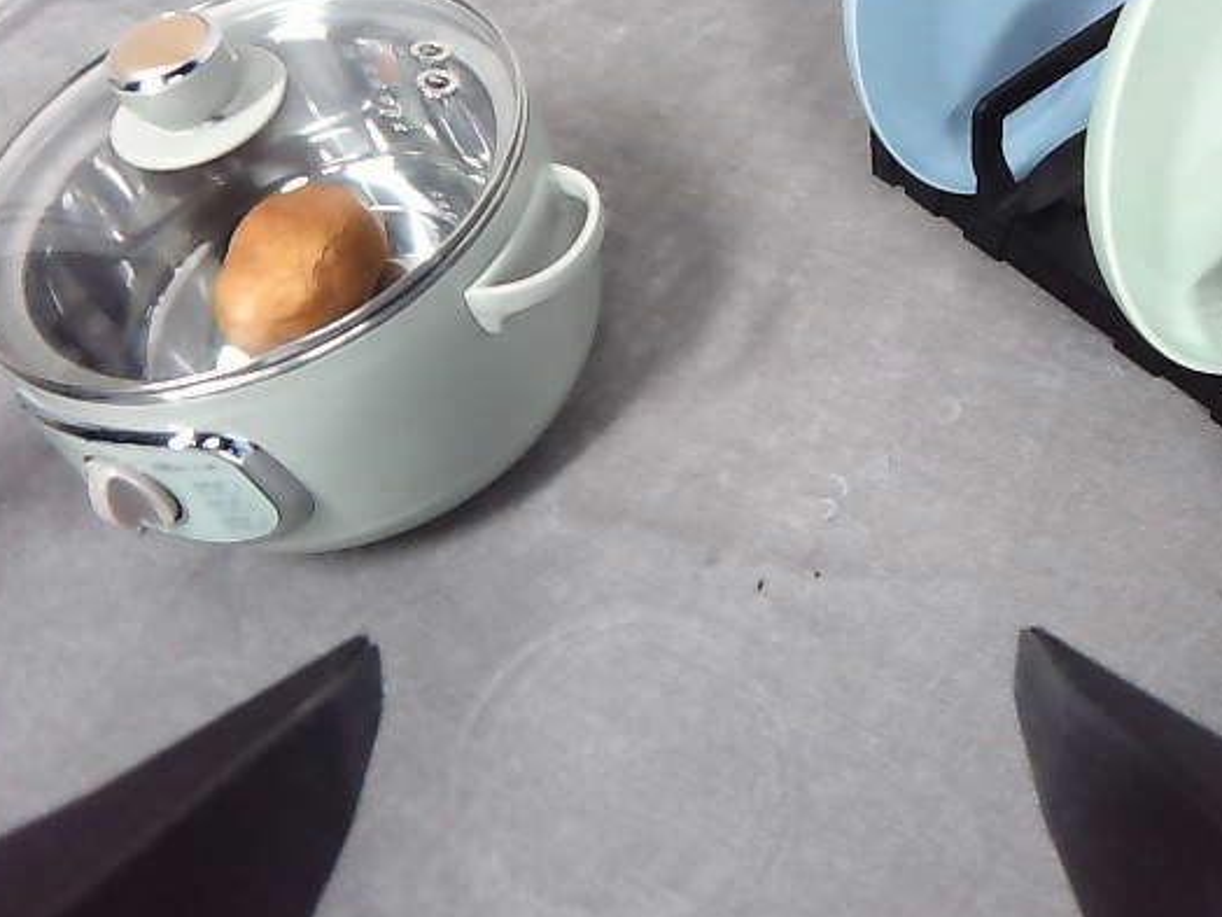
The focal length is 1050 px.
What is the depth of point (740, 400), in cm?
49.5
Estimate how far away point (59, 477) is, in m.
0.538
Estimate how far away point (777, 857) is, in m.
0.378
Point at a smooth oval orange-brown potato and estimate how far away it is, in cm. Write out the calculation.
Position in the image: (308, 255)
Edges: (213, 302), (375, 221)
Size in the image = sqrt((375 - 213)^2 + (302 - 221)^2) = 181 px
Physical size: about 7.9 cm
Distance from the camera = focal length * physical size / size in the image = 1050 * 7.9 / 181 = 45.8 cm
